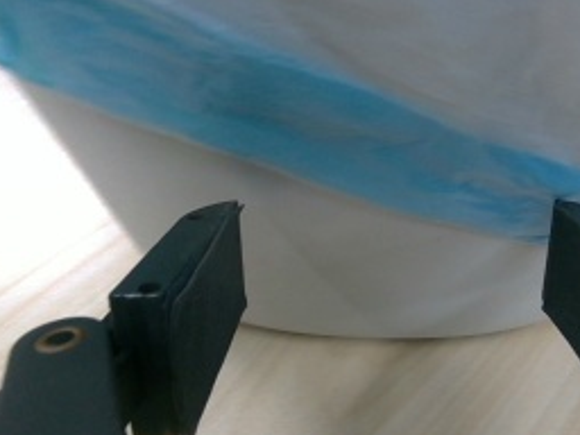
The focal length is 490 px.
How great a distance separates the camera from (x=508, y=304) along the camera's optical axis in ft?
0.486

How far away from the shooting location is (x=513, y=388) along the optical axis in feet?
0.494

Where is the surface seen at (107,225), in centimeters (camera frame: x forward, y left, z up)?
(21.8, 7.5, -0.3)

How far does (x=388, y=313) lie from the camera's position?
15.8 centimetres

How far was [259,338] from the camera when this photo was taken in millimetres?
176

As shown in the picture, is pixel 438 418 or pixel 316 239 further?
pixel 438 418

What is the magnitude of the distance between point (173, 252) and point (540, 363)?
131 millimetres

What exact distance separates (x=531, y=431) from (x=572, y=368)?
26 mm

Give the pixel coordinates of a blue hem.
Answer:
[329,139]

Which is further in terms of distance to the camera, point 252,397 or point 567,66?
point 252,397

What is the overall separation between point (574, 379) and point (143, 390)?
0.137m

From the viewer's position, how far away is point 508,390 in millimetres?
151

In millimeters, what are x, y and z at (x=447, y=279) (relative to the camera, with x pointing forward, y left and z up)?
(137, -45, -18)

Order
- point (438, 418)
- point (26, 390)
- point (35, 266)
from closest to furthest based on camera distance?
point (26, 390), point (438, 418), point (35, 266)

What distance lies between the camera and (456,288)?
0.462 ft

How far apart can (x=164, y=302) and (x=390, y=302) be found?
99mm

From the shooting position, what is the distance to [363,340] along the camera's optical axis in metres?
0.169

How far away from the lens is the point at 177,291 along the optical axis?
0.241 ft
